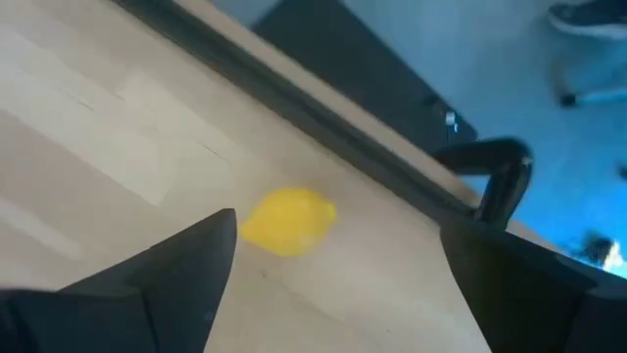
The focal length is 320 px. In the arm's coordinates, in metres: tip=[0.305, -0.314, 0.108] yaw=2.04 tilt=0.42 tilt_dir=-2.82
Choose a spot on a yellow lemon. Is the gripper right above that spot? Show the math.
Yellow lemon: at (289, 221)
Spot straight below the gripper: (316, 211)
Offset right in the image ≈ -0.019 m
Offset up in the image ≈ -0.007 m
Image right, in the arm's axes = (cos(yaw), sin(yaw)) = (cos(2.04), sin(2.04)) = (-0.452, 0.892)
Image up, in the arm's axes = (-sin(yaw), cos(yaw)) = (-0.892, -0.452)
Move = offset right · image right + offset up · image up = -0.019 · (-0.452, 0.892) + (-0.007) · (-0.892, -0.452) = (0.015, -0.014) m
Goal = tip + move = (0.305, -0.314) + (0.015, -0.014) = (0.320, -0.328) m
Length of the move = √(0.015² + (-0.014)²) = 0.021 m
Lined up (within 0.02 m)? 0.021 ≥ 0.02, so no
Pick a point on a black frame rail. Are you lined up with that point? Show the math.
Black frame rail: at (323, 127)
Spot straight below the gripper: (316, 211)
Offset right in the image ≈ 0.003 m
Offset up in the image ≈ 0.058 m
Image right, in the arm's axes = (cos(yaw), sin(yaw)) = (cos(2.04), sin(2.04)) = (-0.452, 0.892)
Image up, in the arm's axes = (-sin(yaw), cos(yaw)) = (-0.892, -0.452)
Move = offset right · image right + offset up · image up = 0.003 · (-0.452, 0.892) + 0.058 · (-0.892, -0.452) = (-0.053, -0.024) m
Goal = tip + move = (0.305, -0.314) + (-0.053, -0.024) = (0.252, -0.338) m
Length of the move = √((-0.053)² + (-0.024)²) = 0.058 m
Lined up (within 0.02 m)? 0.058 ≥ 0.02, so no
